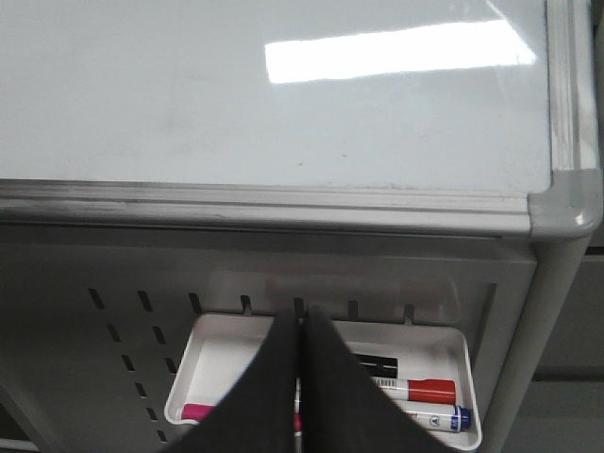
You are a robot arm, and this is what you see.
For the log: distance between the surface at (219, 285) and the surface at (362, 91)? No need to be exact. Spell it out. eighteen centimetres
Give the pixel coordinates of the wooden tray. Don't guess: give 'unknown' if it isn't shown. unknown
